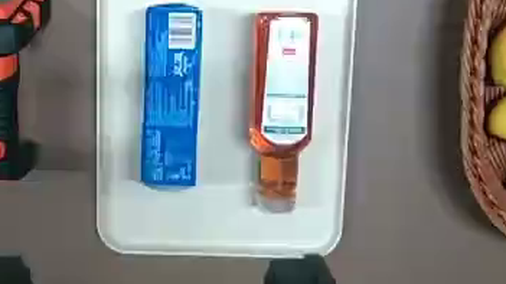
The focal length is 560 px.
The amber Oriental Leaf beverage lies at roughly 0.53 meters from the camera.
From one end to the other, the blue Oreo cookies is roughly 0.18 meters.
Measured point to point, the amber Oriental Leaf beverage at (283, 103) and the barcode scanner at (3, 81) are 0.26 meters apart.
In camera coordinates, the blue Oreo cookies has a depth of 0.54 meters.
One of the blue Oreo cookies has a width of 0.05 meters.
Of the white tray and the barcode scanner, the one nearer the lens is the barcode scanner.
